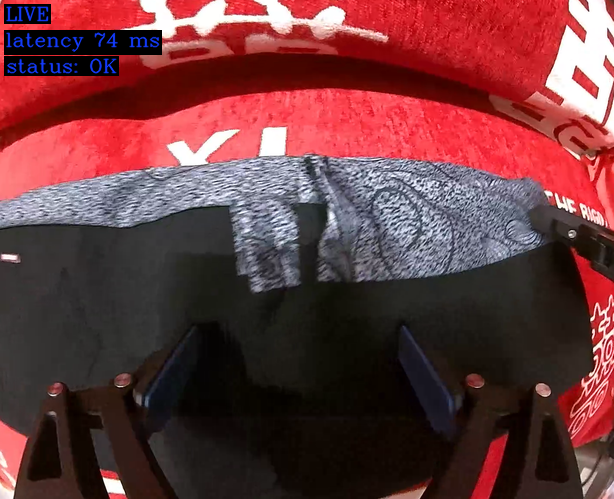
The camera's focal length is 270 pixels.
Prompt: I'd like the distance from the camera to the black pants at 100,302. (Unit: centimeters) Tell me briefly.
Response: That's 12.2 cm.

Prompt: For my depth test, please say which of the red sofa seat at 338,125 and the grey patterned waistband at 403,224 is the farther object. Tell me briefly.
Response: The more distant is the red sofa seat.

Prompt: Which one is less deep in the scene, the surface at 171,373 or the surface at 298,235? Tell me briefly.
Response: Going with the surface at 171,373.

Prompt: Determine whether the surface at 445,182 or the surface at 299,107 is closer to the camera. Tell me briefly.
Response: It looks like the surface at 445,182 is nearer.

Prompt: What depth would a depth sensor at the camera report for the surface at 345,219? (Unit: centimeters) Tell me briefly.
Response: It's roughly 12.4 cm from the lens.

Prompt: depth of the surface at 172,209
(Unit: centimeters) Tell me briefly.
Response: Its depth is about 13.5 cm.

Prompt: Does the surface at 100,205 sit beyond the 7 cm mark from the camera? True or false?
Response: true

